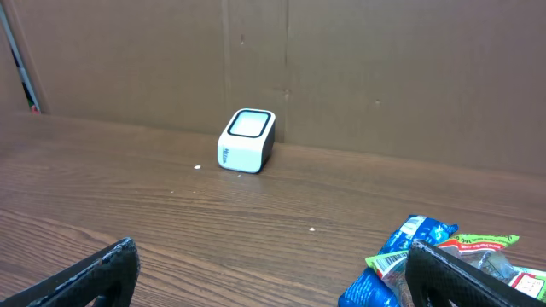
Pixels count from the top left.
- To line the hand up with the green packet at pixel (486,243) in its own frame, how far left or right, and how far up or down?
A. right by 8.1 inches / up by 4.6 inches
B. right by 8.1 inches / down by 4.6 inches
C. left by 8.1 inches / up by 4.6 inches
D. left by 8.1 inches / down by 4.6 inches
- B
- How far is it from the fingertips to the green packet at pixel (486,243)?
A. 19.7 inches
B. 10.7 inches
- B
